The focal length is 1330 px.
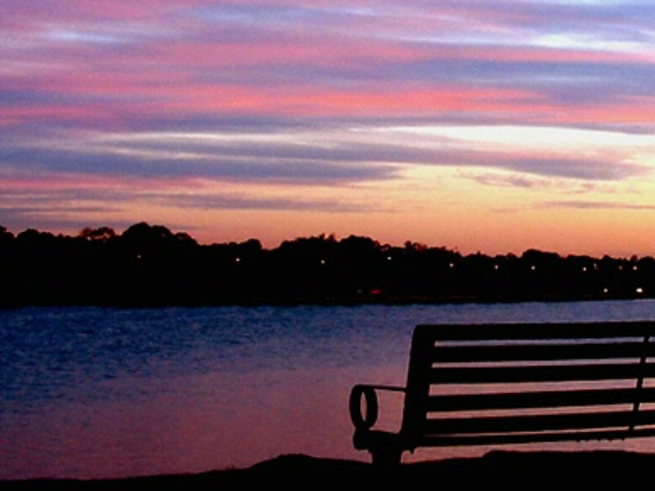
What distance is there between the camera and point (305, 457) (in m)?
7.38

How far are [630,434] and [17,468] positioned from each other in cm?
1693

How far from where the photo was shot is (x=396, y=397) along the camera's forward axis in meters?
29.1

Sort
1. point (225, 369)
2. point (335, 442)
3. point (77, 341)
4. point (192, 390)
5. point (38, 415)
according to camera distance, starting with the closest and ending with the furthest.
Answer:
point (335, 442) < point (38, 415) < point (192, 390) < point (225, 369) < point (77, 341)

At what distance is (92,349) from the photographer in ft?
204

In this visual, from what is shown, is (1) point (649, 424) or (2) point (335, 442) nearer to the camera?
(1) point (649, 424)

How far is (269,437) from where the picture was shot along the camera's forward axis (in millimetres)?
24305

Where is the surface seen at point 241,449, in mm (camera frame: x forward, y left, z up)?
(23478, 1503, -3570)

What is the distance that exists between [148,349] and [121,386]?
22786 mm

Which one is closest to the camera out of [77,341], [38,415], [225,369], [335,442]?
[335,442]

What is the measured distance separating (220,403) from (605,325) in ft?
90.1

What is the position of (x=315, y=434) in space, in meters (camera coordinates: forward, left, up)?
(23.79, 0.21, -3.36)

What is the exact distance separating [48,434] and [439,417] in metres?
22.3

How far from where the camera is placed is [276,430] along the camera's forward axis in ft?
83.0

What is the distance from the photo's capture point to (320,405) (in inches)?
1182

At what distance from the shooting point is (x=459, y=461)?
7.49m

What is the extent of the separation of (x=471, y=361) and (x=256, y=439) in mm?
19144

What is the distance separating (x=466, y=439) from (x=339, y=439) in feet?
54.8

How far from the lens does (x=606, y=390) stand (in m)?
6.28

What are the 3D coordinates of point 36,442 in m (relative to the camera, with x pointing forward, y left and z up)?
(25.98, 5.55, -3.78)

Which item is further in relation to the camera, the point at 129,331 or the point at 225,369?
the point at 129,331

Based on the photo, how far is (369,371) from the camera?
44.6 meters

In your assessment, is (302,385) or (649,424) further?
(302,385)
